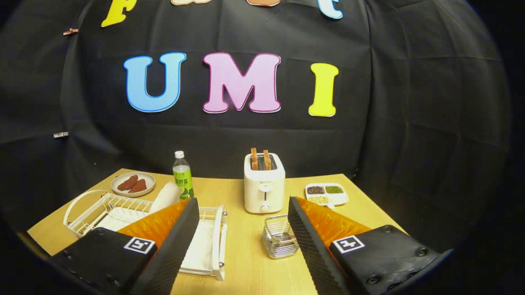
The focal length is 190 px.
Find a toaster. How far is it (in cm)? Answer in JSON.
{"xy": [263, 181], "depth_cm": 48.7}
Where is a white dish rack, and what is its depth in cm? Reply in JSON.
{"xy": [115, 210], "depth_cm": 43.2}
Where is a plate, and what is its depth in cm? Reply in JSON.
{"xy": [118, 181], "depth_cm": 62.1}
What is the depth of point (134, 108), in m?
0.75
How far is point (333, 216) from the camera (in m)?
0.10
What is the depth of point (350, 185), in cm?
64.7
